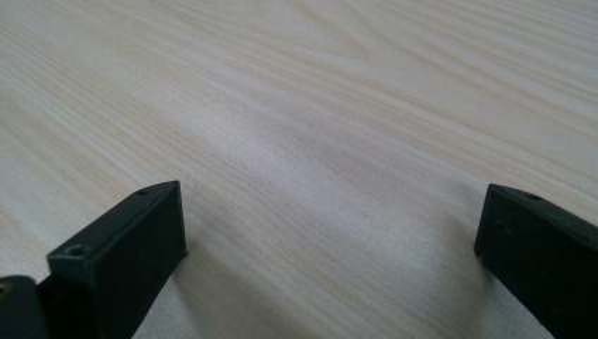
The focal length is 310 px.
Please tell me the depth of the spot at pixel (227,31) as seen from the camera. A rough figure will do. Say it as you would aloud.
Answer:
fifteen centimetres
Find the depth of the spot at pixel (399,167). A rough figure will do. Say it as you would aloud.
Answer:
eleven centimetres
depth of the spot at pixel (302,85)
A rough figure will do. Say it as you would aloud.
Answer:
thirteen centimetres
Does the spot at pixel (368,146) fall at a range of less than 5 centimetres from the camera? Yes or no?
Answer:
no
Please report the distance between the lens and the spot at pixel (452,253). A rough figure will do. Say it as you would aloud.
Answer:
ten centimetres
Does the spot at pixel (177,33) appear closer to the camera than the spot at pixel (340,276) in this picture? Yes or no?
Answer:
no
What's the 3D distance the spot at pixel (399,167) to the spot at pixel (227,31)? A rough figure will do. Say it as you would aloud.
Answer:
ten centimetres
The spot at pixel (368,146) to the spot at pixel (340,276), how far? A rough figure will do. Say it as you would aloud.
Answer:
five centimetres
